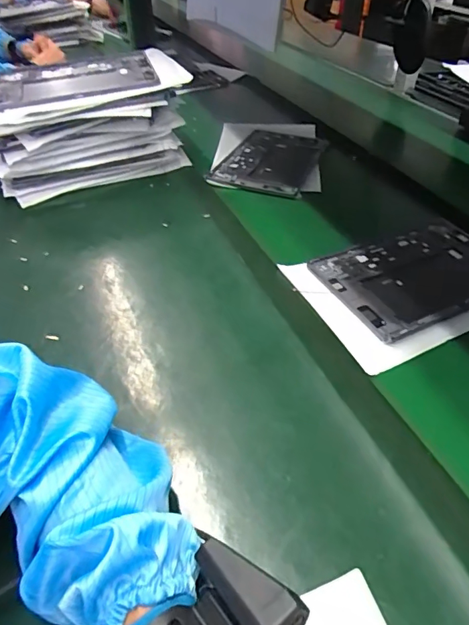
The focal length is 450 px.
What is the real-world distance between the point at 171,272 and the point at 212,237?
0.09 m

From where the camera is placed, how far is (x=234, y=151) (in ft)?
2.91

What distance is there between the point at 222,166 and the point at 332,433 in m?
0.59

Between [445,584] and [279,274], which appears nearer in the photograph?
[445,584]

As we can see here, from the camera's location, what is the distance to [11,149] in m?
0.72

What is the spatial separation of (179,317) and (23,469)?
0.863 feet

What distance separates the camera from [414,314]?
1.737 feet

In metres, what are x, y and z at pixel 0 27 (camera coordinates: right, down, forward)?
(-0.761, -0.931, 1.470)

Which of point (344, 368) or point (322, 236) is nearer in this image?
point (344, 368)

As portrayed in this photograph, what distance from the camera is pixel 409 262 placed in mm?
620

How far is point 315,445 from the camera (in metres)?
0.40

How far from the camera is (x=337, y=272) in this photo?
1.945 feet

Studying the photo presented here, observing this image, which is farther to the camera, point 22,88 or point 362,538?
point 22,88

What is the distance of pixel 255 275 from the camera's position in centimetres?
58.4

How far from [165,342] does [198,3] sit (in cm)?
120.8

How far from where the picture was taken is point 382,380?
45.9cm

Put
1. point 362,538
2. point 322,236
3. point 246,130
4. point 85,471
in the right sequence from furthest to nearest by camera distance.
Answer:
point 246,130
point 322,236
point 362,538
point 85,471

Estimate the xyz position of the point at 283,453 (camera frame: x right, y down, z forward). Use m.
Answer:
(0.044, 0.124, 0.397)

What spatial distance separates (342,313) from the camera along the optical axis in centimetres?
53.2

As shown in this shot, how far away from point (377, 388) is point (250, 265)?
0.782 ft

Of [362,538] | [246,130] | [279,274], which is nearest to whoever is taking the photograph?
[362,538]

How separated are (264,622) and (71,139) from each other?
2.367ft

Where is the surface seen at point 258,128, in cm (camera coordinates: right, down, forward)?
(5.7, -41.8, 99.9)
